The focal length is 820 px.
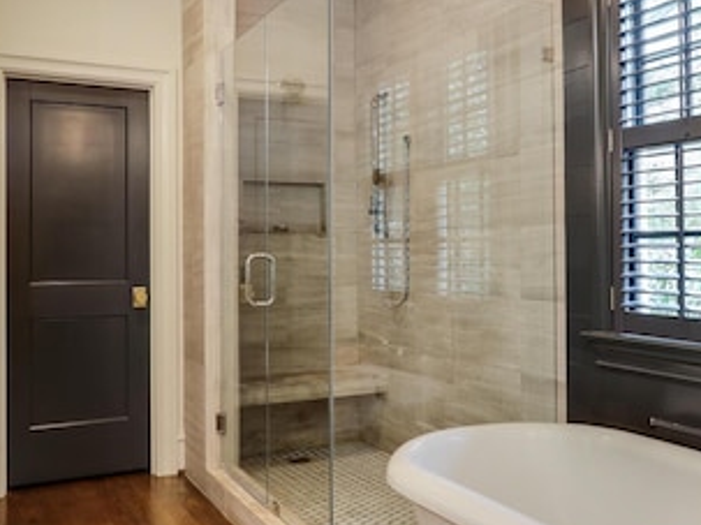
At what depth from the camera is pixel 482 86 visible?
3.41 m

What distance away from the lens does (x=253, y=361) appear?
3871 mm

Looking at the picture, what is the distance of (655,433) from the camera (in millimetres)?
2679

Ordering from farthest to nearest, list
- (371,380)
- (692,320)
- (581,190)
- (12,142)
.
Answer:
(12,142)
(371,380)
(581,190)
(692,320)

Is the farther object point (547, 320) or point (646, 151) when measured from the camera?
point (547, 320)

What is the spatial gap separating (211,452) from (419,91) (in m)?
1.99

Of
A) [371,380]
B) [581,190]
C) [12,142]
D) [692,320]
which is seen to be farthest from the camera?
[12,142]

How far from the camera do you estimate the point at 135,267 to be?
451 centimetres

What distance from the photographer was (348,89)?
347 centimetres

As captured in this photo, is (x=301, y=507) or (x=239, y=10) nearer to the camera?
(x=301, y=507)

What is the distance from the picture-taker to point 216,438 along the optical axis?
13.5 feet

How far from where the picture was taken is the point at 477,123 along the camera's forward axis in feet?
11.3

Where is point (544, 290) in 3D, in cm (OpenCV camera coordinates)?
(78, 11, 322)

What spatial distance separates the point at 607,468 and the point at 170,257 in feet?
8.92

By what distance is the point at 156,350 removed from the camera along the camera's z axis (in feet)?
14.9

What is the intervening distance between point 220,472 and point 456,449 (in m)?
1.67

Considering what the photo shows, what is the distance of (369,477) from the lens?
3310 millimetres

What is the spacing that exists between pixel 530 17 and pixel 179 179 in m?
2.15

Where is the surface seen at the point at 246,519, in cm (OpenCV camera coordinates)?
(-42, 106, 353)

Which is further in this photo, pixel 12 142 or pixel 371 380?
pixel 12 142

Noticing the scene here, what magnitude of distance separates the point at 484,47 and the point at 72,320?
251cm

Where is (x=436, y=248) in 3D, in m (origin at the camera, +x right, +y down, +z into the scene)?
(0.39, -0.06, 3.64)

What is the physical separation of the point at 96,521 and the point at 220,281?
120 cm
